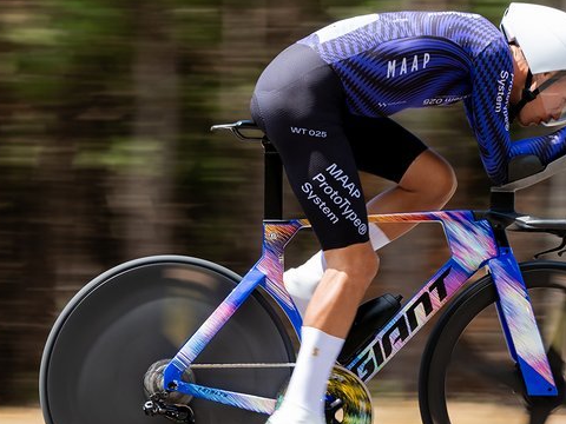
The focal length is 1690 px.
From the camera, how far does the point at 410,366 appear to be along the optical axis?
1129 cm

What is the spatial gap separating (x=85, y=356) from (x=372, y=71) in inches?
56.7

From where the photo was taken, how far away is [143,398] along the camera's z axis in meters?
5.95

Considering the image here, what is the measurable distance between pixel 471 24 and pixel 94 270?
1053 cm

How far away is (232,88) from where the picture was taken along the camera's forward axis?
12975 millimetres

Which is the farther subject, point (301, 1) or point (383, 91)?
point (301, 1)

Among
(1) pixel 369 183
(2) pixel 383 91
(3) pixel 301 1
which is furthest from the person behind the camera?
(3) pixel 301 1

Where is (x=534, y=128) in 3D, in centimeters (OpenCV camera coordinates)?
(186, -61, 1258)

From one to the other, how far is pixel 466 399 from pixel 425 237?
4838mm

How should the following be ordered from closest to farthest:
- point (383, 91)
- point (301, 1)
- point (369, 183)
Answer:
point (383, 91)
point (369, 183)
point (301, 1)

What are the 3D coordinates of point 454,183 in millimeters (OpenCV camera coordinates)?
(608, -102, 6035)

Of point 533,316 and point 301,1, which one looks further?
point 301,1

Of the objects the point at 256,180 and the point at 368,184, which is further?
the point at 256,180

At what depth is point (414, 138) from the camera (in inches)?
237

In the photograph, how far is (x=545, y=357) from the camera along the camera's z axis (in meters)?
5.90

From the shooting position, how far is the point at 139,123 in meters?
13.5

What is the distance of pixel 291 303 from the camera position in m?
5.94

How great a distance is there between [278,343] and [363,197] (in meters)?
0.61

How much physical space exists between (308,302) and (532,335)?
0.79m

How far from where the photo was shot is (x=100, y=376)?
598 centimetres

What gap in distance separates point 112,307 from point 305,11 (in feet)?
22.2

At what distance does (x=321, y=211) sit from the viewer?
5.72 m

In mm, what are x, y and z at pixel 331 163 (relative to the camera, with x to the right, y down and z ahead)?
(164, -163, 5687)
